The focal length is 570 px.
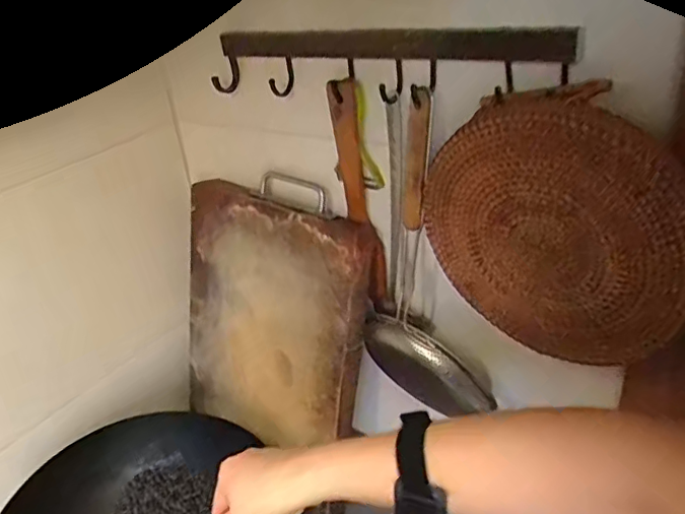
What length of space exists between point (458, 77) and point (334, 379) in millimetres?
368

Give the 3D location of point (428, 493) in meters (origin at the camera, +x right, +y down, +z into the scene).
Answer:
(0.056, 0.155, 0.380)

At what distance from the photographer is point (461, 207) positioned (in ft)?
1.73

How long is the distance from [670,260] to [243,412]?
1.879 feet

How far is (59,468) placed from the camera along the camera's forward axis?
69.3 cm

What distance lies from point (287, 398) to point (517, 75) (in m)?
0.47

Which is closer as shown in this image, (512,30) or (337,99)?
(512,30)

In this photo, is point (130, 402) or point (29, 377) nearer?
point (29, 377)

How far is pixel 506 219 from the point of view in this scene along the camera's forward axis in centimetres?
49.5

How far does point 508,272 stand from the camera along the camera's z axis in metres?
0.52

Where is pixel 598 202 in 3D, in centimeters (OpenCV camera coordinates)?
(18.5, -3.9, 42.9)

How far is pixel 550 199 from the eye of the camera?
1.491 ft

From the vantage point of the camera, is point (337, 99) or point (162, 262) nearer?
point (337, 99)

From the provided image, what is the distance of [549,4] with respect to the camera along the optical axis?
1.557 feet

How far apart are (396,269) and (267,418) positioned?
28.4 cm

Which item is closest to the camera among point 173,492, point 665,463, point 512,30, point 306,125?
point 665,463

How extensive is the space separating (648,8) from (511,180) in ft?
0.62

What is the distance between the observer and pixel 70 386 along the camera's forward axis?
0.79 metres

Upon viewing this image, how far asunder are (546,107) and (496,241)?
128 mm

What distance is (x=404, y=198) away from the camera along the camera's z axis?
1.951ft

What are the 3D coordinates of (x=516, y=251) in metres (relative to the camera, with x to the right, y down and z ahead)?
(0.149, -0.005, 0.505)

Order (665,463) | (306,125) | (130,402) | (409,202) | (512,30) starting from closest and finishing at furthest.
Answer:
1. (665,463)
2. (512,30)
3. (409,202)
4. (306,125)
5. (130,402)

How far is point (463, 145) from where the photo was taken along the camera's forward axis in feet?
1.60
